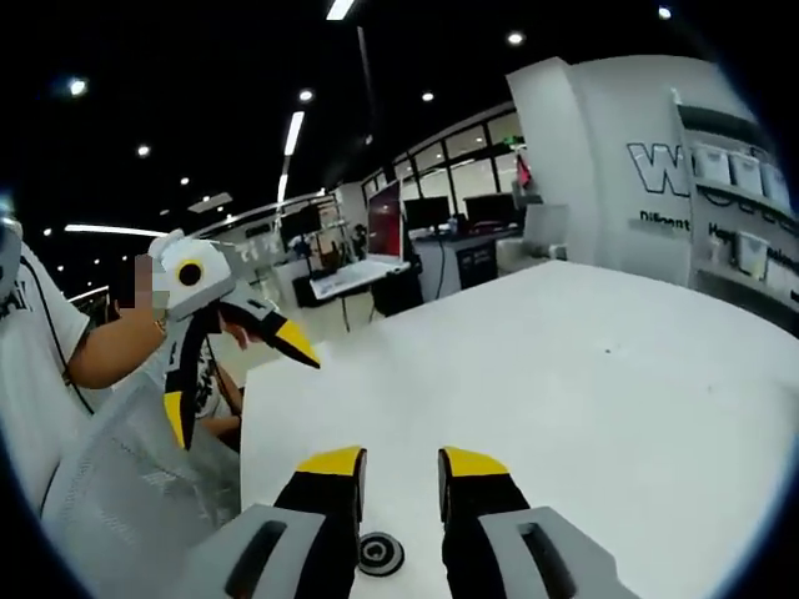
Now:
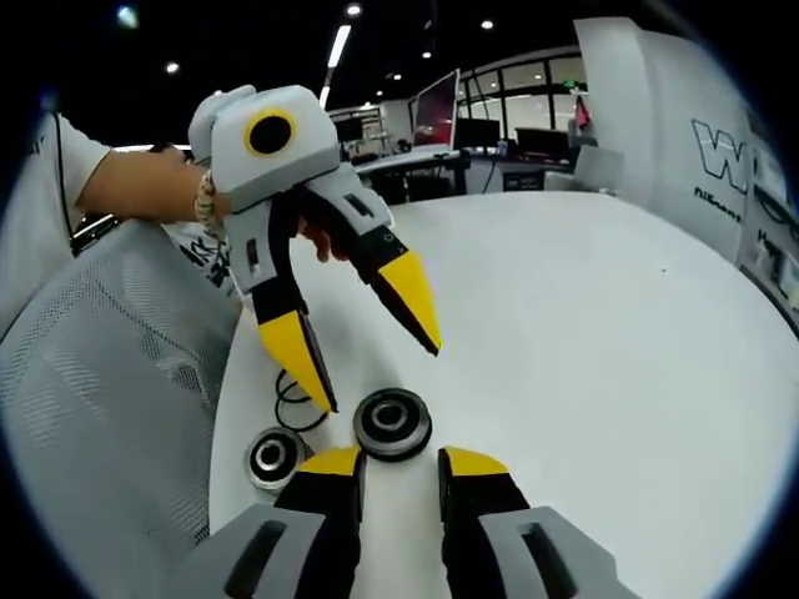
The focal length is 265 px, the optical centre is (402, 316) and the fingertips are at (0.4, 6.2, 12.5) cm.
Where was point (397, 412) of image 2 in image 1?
[379, 549]
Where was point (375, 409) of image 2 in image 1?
[364, 548]
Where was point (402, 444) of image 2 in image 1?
[385, 567]
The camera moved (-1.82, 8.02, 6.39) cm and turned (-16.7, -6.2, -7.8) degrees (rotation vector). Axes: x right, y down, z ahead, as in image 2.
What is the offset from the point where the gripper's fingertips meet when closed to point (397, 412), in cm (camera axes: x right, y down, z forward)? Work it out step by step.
Same point in image 1: (379, 549)
Lens distortion: too large to triangulate
Estimated depth ≈ 13.5 cm
Right of the camera ≈ -0.3 cm
Down from the camera ≈ 5.1 cm
From the fingertips = (right, down, depth) - fingertips = (-0.3, 5.1, 13.5) - (0.4, 6.2, 12.5) = (-0.7, -1.1, 1.0) cm
If I closed now, would that point be between the fingertips? maybe
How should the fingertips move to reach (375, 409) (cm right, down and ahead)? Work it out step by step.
Same point in image 1: (364, 548)
Lens distortion: too large to triangulate
Estimated depth ≈ 13.8 cm
Right of the camera ≈ -1.5 cm
Down from the camera ≈ 5.1 cm
From the fingertips = (right, down, depth) - fingertips = (-1.5, 5.1, 13.8) - (0.4, 6.2, 12.5) = (-1.9, -1.1, 1.3) cm
If I closed now, would that point be between the fingertips? maybe
